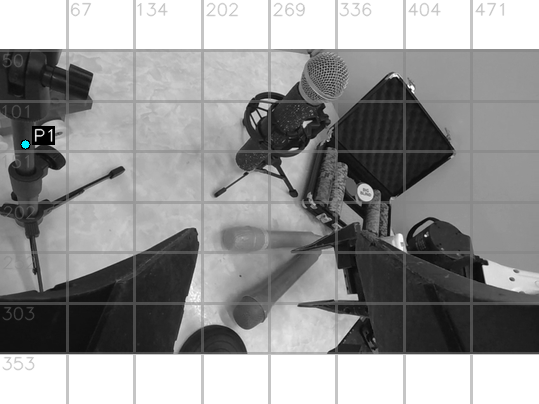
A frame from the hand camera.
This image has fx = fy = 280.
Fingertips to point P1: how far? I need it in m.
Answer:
0.163
